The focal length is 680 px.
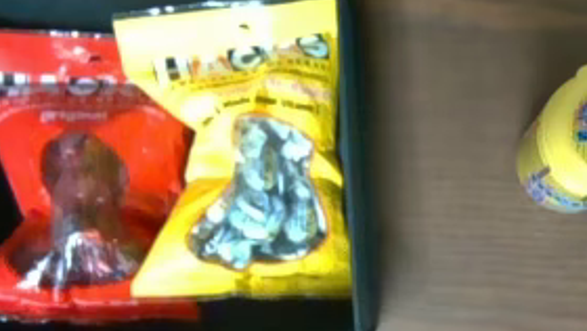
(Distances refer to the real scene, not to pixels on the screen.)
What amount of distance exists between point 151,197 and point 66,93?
6.7 centimetres

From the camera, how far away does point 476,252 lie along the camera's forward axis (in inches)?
14.24

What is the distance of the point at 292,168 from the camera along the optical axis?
1.156 ft

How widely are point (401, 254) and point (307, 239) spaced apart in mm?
57

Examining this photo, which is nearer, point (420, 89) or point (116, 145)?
point (116, 145)

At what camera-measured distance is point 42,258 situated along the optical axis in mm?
340

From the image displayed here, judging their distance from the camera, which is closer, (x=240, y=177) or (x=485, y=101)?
(x=240, y=177)

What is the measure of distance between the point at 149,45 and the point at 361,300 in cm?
16.5

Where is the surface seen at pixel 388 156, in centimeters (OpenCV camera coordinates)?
(5.4, -0.5, 38.0)

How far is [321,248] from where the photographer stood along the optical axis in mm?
346

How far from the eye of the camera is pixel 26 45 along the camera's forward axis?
38.0 centimetres

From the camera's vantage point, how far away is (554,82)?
1.219ft

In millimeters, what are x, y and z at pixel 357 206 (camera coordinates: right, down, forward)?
(31, 20, 325)

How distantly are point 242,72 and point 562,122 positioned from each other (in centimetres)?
15.8

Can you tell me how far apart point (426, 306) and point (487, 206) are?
2.56 inches

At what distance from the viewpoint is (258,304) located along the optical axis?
0.358m

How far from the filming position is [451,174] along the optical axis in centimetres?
37.2

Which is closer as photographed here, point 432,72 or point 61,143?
point 61,143

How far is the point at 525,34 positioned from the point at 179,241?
0.221 meters

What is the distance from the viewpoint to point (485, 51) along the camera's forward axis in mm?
381

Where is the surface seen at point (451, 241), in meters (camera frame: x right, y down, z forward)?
(0.087, 0.042, 0.365)
